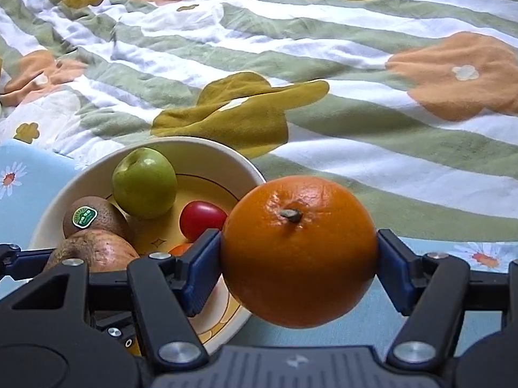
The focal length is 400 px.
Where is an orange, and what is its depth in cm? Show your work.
Pixel: (297, 241)
Opposite edges: (221, 252), (377, 252)
Span in the image = 377 - 221 = 156 px
Real span: about 4.9 cm
Depth = focal length * real span / span in the image = 400 * 4.9 / 156 = 12.6 cm
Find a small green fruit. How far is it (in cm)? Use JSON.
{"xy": [142, 178], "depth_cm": 27.3}
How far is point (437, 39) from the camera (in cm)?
74.9
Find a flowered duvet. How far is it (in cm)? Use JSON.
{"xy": [479, 103], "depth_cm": 59.6}
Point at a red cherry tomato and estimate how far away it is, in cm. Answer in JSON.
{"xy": [199, 215], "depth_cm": 26.8}
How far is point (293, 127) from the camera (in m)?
0.61
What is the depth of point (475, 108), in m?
0.59
